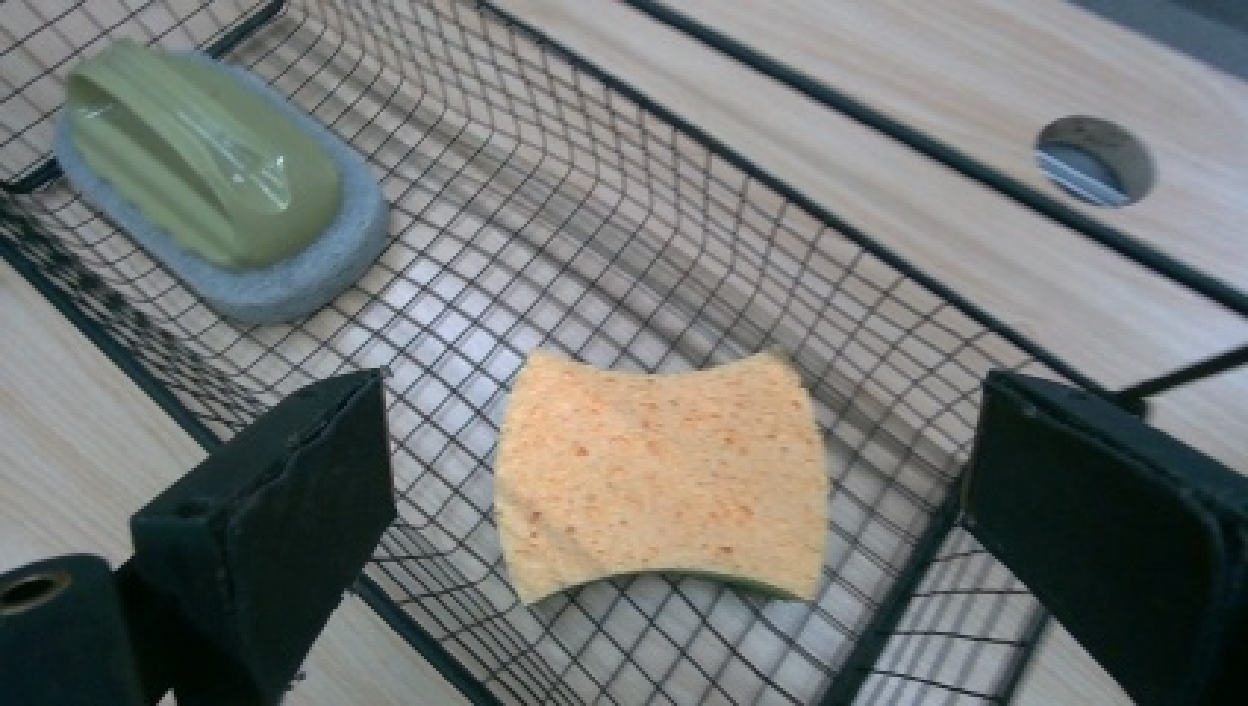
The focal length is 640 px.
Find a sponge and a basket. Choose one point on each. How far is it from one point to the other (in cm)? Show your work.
Sponge: pixel (663, 475), depth ~ 19.1 cm
Basket: pixel (619, 207), depth ~ 26.3 cm
Difference in the image plane ~ 9.7 cm
Depth difference = 26.3 - 19.1 = 7.2 cm
Straight-line distance = sqrt(difference in the image plane**2 + depth difference**2) = sqrt(9.7**2 + 7.2**2) = 12.1 cm
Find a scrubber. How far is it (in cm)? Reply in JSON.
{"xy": [213, 169], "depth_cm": 21.4}
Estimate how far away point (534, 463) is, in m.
0.192
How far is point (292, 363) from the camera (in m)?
0.236
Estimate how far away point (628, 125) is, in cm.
27.9
